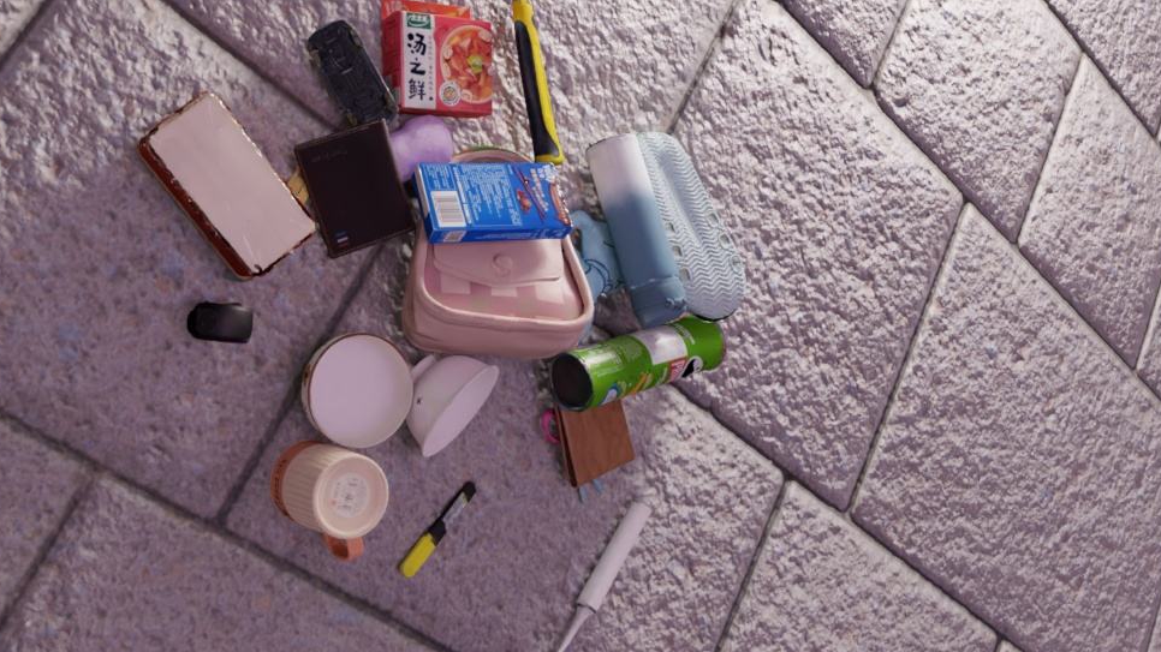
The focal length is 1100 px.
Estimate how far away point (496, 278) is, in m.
1.130
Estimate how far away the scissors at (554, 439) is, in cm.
128.0
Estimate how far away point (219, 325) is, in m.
1.019
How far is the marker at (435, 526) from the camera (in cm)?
117.6
